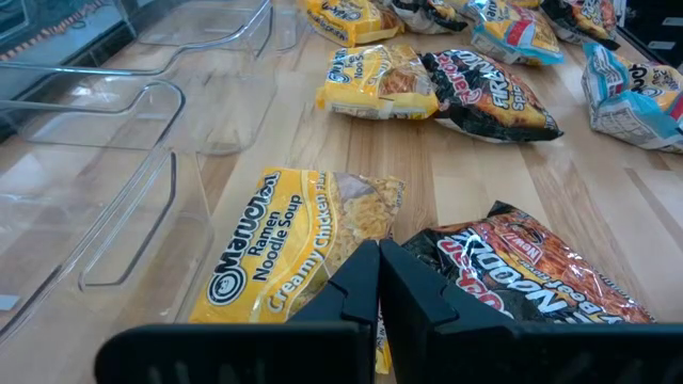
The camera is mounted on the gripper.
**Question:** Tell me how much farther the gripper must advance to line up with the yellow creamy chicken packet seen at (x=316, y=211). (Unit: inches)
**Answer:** 4.5

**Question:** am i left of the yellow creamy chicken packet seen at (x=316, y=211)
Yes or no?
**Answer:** No

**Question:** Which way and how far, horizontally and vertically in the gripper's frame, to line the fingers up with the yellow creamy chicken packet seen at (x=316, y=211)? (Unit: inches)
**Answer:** 1.1 to the left, 1.3 down

